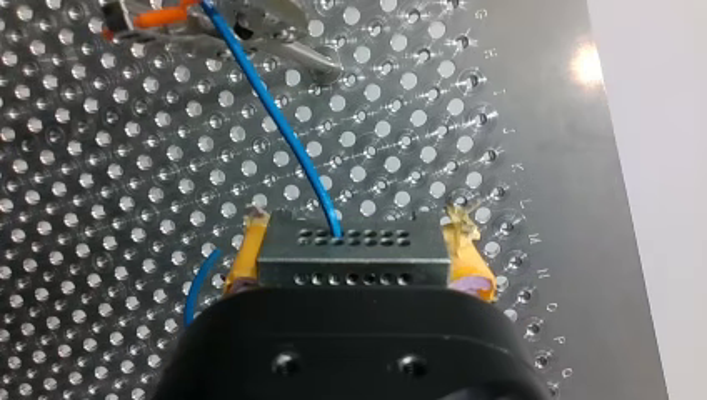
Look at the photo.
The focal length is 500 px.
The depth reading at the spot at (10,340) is 33.5 centimeters.
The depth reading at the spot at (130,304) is 32.1 centimeters.
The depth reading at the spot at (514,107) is 28.5 centimeters.
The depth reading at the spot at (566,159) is 28.7 centimeters.
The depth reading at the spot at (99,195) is 30.8 centimeters.
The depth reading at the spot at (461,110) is 28.5 centimeters.
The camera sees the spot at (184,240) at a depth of 30.9 centimeters.
